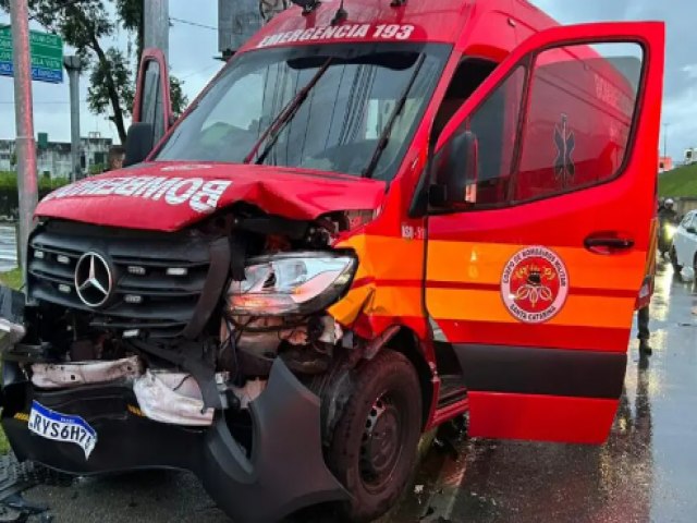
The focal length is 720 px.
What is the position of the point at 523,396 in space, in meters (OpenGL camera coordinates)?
(0.94, -0.72, -3.85)

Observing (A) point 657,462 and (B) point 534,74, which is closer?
(B) point 534,74

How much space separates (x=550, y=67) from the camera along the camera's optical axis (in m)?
4.05

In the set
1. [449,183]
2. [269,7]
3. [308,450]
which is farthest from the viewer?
[269,7]

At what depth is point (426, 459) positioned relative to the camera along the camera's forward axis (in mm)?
4746

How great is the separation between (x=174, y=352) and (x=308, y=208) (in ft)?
2.90

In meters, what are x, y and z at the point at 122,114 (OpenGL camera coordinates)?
(-7.07, 4.58, -22.48)

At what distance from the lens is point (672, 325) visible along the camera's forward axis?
10.1 meters

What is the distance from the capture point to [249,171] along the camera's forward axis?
3537 mm

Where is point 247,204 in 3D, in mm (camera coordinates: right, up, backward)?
(-447, 253, -3186)

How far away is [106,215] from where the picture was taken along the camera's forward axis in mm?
3254

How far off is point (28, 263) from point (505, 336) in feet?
8.40

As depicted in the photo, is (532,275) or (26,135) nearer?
(532,275)

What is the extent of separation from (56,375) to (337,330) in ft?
4.69

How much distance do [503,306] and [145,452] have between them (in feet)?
6.32

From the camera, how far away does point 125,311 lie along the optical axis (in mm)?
3238

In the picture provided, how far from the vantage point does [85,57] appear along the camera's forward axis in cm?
2202

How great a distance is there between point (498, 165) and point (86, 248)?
218 centimetres

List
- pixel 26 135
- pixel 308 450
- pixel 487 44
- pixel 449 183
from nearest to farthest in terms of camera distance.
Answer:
pixel 308 450 < pixel 449 183 < pixel 487 44 < pixel 26 135

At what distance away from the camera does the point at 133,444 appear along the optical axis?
3369 millimetres

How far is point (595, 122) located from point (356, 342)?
77.5 inches

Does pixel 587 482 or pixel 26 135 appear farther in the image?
pixel 26 135

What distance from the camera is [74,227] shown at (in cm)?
352
